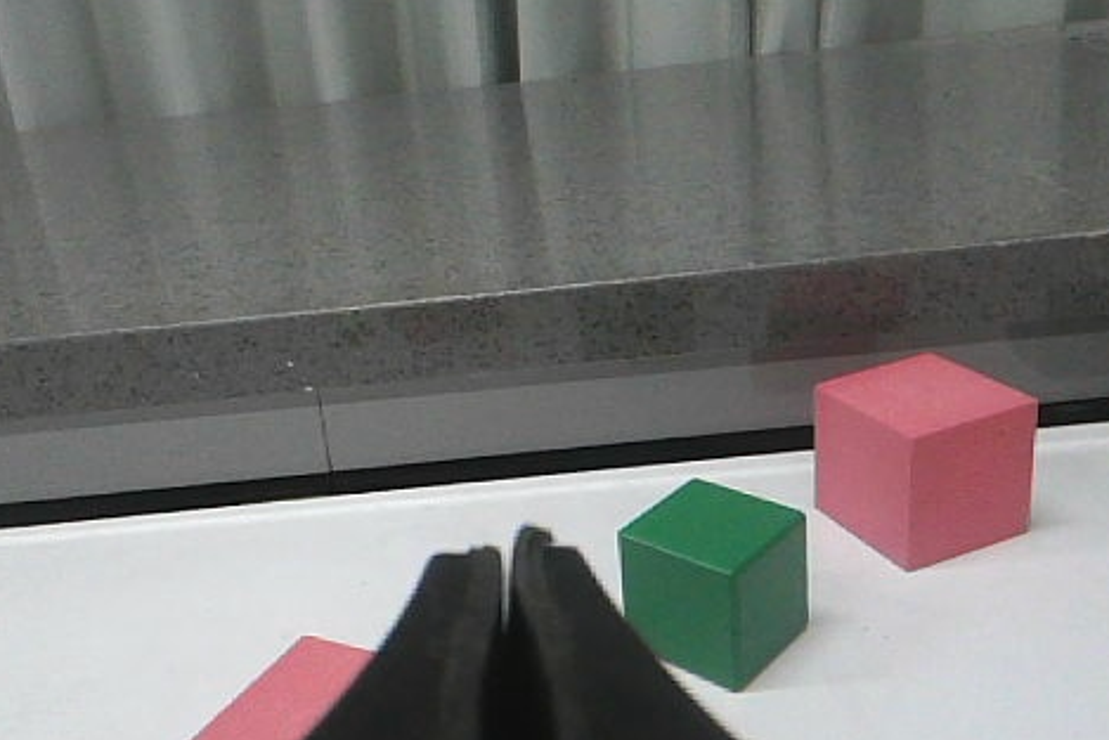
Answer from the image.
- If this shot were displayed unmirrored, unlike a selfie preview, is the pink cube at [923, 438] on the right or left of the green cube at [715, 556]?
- Right
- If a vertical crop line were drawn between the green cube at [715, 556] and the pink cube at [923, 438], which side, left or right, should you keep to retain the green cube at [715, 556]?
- Left
